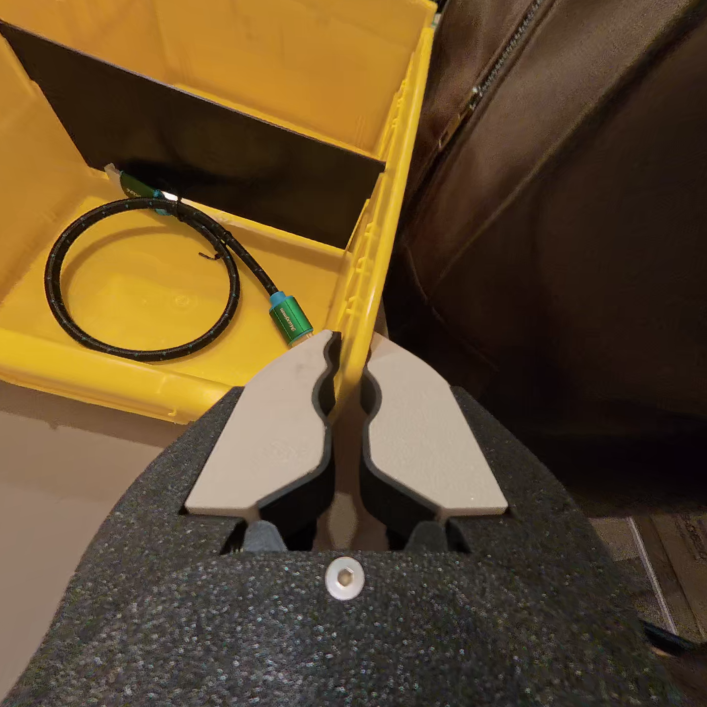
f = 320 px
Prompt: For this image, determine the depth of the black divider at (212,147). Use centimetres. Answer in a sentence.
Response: Along the camera's viewing axis, the black divider at (212,147) is 18.3 cm out.

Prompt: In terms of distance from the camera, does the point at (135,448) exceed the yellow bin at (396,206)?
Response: Yes

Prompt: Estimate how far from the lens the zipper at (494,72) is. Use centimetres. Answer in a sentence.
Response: From the lens, the zipper at (494,72) is about 17.7 cm away.

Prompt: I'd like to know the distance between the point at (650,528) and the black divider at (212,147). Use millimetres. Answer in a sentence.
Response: The real-world distance between the point at (650,528) and the black divider at (212,147) is approximately 1989 mm.

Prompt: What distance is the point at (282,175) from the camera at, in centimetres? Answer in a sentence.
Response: The z-distance from the camera to the point at (282,175) is 19.1 cm.

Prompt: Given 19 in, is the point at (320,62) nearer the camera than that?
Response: Yes

